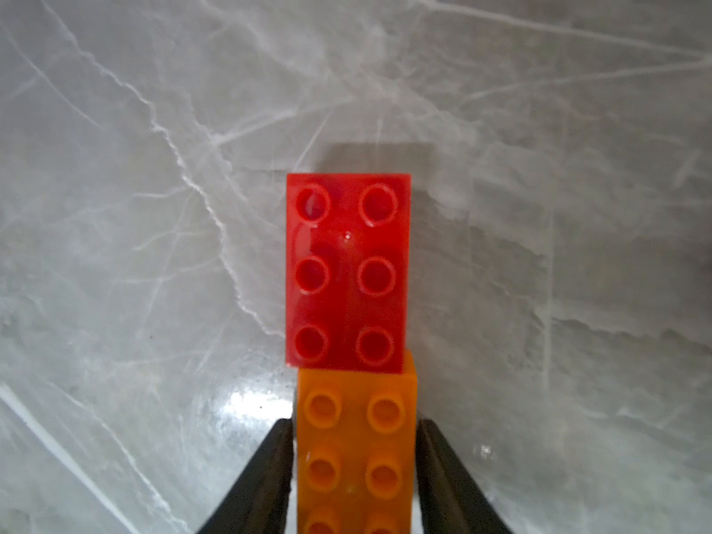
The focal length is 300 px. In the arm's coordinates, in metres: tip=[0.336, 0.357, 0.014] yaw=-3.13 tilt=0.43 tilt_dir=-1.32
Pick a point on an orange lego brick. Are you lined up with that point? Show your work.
Orange lego brick: pixel (354, 408)
Going straight down, the gripper lands at: (355, 436)
Offset right in the image: about 0.002 m
Offset up in the image: about 0.017 m
Image right, in the arm's axes = (cos(yaw), sin(yaw)) = (cos(-3.13), sin(-3.13)) = (-1.000, -0.012)
Image up, in the arm's axes = (-sin(yaw), cos(yaw)) = (0.012, -1.000)
Move = offset right * image right + offset up * image up = 0.002 * (-1.000, -0.012) + 0.017 * (0.012, -1.000) = (-0.002, -0.017) m
Target = tip + move = (0.336, 0.357) + (-0.002, -0.017) = (0.334, 0.340) m
Length of the move = sqrt((-0.002)^2 + (-0.017)^2) = 0.017 m
Lined up (within 0.02 m)? 0.017 < 0.02, so yes
